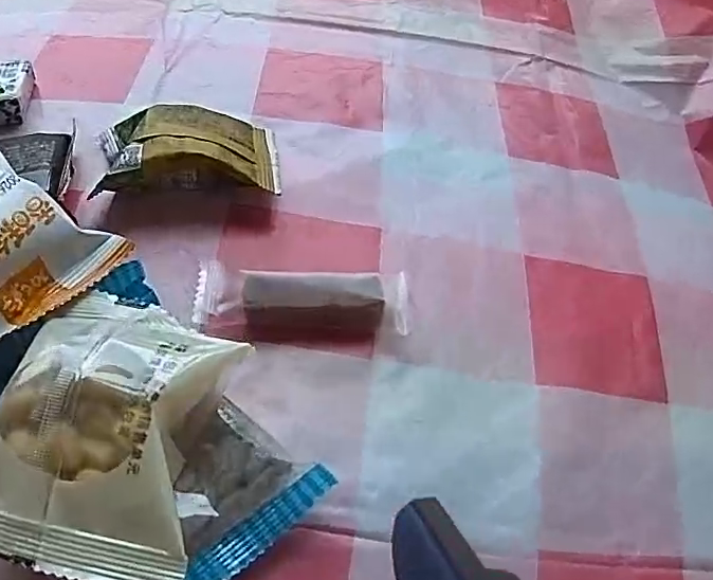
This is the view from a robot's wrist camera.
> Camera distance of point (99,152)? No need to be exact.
Approximately 24cm.
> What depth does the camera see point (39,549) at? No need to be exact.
Looks like 13cm.
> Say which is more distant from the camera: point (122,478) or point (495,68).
It would be point (495,68).
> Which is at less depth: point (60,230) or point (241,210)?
Point (60,230) sits closer.
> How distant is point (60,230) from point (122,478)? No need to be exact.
Just about 8cm.
